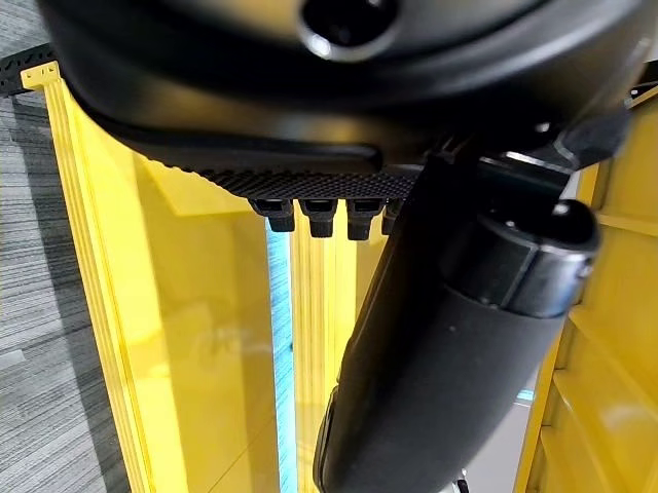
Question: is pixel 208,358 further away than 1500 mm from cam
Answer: no

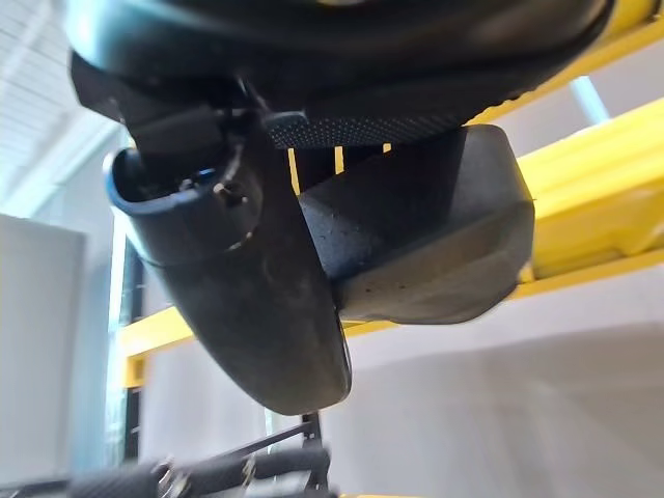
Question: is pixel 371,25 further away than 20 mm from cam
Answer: yes

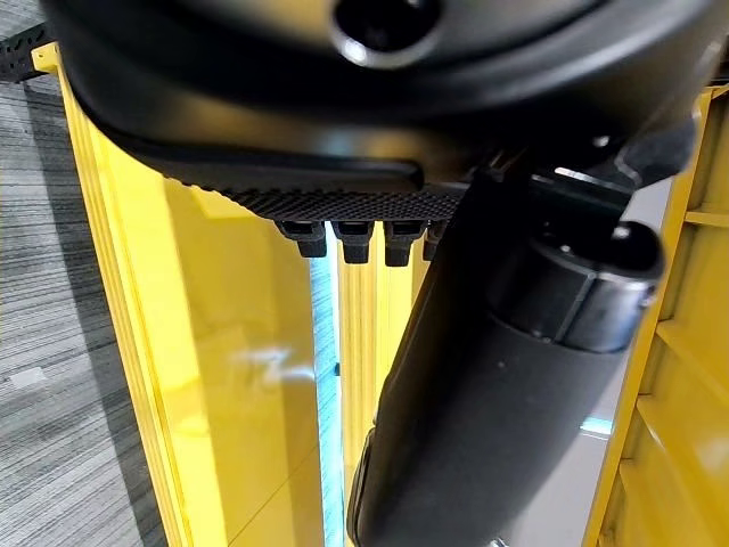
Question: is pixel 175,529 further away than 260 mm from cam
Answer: yes

